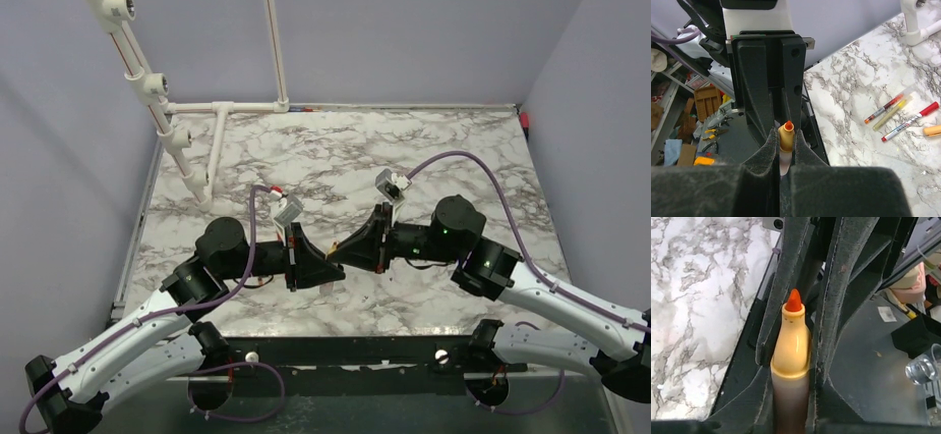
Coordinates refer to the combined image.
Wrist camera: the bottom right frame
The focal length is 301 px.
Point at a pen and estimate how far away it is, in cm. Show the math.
Position in the image: (791, 353)
Endpoints: (772, 385), (808, 386)
Size in the image = sqrt((808 - 772)**2 + (386 - 385)**2) = 36 px
True size ~ 1.2 cm
Depth = focal length * true size / size in the image = 301 * 1.2 / 36 = 10.0 cm
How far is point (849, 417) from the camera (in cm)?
7.9
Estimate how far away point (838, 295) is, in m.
0.10
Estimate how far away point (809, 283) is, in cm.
14.3
